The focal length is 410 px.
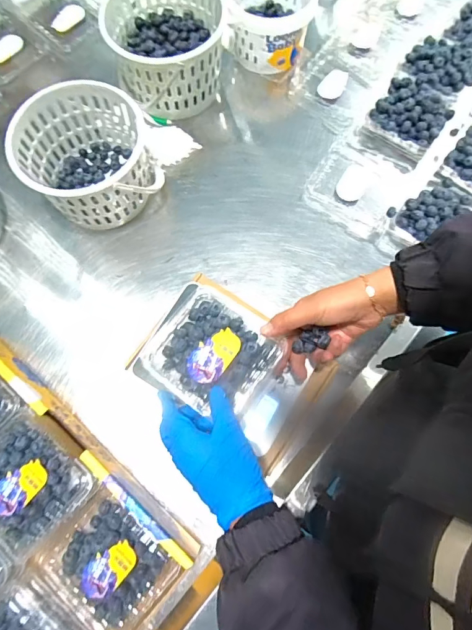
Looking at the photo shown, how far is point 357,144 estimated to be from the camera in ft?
2.11

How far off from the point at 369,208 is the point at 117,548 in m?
0.55

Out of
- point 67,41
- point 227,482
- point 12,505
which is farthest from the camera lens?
point 67,41

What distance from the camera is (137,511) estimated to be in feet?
1.39

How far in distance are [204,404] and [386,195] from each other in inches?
16.37

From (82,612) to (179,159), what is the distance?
0.61 meters

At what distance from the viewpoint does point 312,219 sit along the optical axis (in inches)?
23.93

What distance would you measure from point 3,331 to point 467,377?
64.0 cm

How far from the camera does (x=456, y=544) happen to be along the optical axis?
176 mm

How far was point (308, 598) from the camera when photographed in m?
0.28

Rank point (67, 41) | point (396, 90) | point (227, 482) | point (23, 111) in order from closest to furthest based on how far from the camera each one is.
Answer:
point (227, 482) → point (23, 111) → point (396, 90) → point (67, 41)

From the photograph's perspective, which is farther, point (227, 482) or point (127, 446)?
point (127, 446)

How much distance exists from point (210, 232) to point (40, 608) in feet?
1.62

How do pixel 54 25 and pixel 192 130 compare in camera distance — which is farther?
pixel 54 25

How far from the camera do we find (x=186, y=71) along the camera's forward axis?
584mm

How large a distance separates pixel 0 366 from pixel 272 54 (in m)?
0.61

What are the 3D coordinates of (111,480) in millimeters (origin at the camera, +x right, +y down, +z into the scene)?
(-133, 176, 433)

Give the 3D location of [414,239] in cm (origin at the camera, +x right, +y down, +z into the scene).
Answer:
(24.9, -10.6, 57.1)

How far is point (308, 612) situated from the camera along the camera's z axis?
0.27 m

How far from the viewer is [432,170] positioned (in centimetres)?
61.0

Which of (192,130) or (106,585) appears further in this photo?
(192,130)

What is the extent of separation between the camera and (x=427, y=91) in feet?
2.06

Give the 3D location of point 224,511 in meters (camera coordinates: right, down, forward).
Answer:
(-0.010, 0.162, 0.335)
